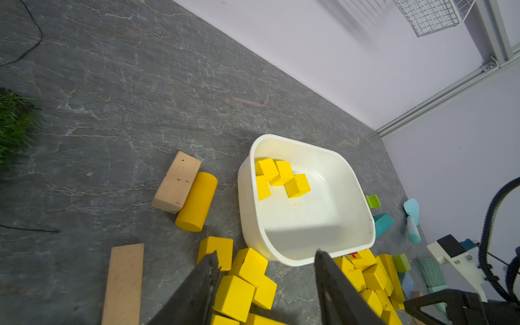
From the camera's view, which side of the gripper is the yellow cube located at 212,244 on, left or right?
Left
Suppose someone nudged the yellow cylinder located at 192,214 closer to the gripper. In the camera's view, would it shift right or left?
Right
